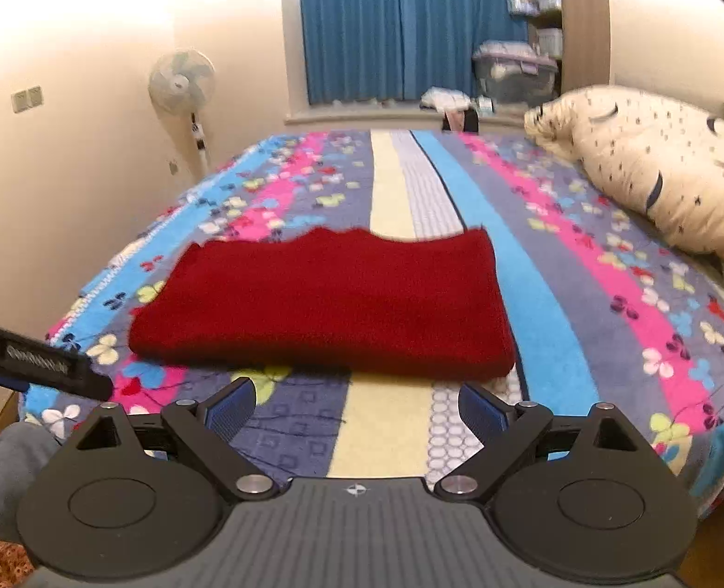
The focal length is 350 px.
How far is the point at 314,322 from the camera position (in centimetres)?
41.6

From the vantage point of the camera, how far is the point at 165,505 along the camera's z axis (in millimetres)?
45

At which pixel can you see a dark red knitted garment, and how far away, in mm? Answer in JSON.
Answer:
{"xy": [328, 307], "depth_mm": 438}

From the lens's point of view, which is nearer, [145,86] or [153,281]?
[153,281]

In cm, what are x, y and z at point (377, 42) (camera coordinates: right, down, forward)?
(12.9, -202.8, 227.5)

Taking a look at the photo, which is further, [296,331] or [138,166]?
[138,166]

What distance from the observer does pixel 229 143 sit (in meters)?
2.142

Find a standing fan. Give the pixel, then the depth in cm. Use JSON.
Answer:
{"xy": [182, 84], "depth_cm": 161.5}

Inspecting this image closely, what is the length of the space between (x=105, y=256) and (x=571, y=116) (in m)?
2.317

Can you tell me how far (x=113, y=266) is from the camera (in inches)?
25.33

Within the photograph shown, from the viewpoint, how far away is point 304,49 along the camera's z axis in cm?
231.8

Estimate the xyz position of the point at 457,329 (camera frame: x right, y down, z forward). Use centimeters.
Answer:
(11.4, 4.2, 40.4)

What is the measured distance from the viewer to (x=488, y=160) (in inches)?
49.20

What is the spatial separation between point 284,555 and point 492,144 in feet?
5.790

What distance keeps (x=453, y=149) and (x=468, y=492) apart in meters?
1.495

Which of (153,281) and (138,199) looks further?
(138,199)

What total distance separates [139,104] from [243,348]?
205.2 cm

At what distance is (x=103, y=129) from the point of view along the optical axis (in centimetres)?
129.8

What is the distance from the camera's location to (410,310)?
0.431 m
